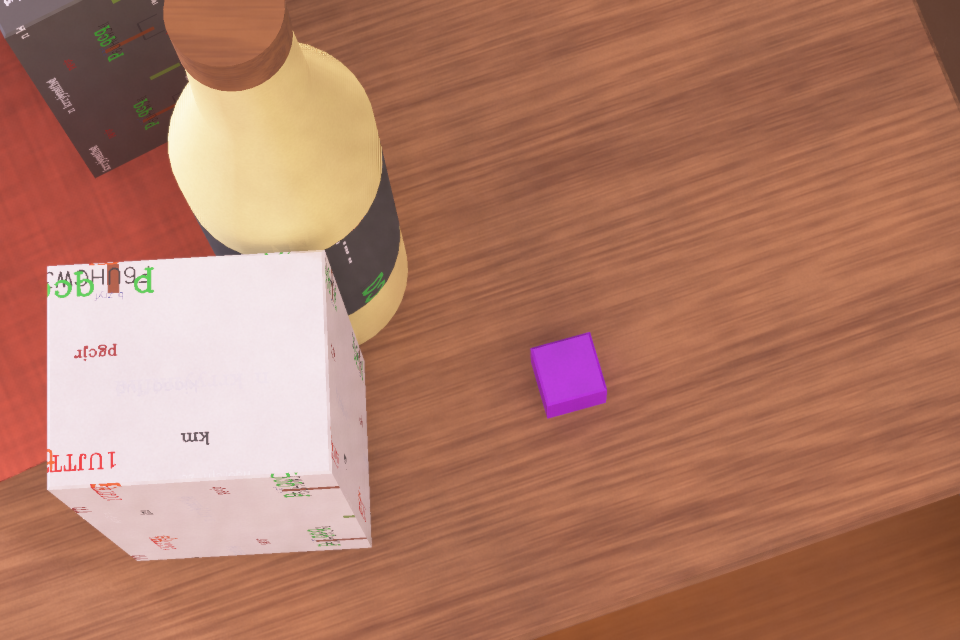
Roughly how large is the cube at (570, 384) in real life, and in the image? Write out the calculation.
Real span ≈ 2.5 cm
Opposite edges: (558, 340), (578, 409)
Apparent span = sqrt((578 - 558)^2 + (409 - 340)^2) = 72 px
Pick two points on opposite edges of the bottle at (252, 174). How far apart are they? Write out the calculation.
Real span ≈ 5.8 cm
Opposite edges: (182, 191), (380, 145)
Apparent span = sqrt((380 - 182)^2 + (191 - 145)^2) = 203 px
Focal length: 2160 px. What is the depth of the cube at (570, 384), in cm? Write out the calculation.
Distance = focal length * real span / apparent span = 2160 * 2.5 / 72 = 75.0 cm
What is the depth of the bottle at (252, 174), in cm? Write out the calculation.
Distance = focal length * real span / apparent span = 2160 * 5.8 / 203 = 61.7 cm
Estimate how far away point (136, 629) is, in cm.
72.4
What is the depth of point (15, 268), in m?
0.76
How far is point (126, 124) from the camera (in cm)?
73.6
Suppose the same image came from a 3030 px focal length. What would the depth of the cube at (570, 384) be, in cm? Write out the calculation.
Distance = focal length * real span / apparent span = 3030 * 2.5 / 72 = 105.2 cm
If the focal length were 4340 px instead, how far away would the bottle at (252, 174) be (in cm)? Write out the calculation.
Distance = focal length * real span / apparent span = 4340 * 5.8 / 203 = 124.0 cm
